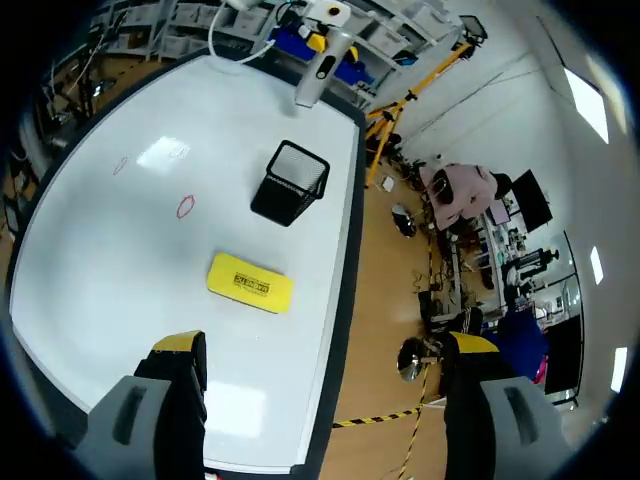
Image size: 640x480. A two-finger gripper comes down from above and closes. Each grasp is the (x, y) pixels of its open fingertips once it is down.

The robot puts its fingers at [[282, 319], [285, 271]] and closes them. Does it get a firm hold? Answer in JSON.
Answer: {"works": false, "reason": "off_balance"}

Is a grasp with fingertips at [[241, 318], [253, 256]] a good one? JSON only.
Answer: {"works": true}

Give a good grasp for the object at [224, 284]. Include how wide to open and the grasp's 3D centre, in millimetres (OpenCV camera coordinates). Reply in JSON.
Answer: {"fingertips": [[241, 312], [255, 263]], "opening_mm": 71, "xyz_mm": [-101, 56, 262]}

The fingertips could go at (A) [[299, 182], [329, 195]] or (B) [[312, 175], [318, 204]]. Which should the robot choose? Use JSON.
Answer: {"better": "A", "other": "finger_hits_object"}

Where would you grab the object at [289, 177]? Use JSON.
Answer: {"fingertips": [[258, 175], [315, 208]]}

